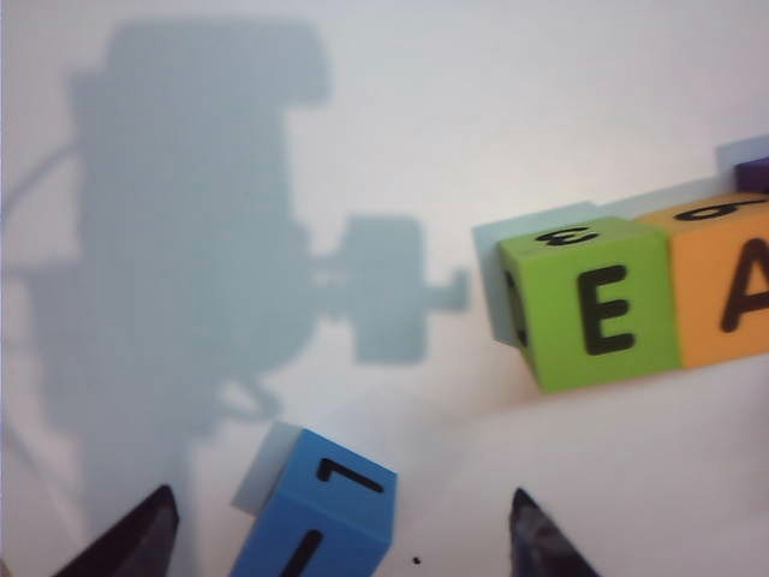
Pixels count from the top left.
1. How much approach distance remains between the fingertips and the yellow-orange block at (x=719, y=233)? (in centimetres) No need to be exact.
10
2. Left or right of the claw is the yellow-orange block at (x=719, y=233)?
right
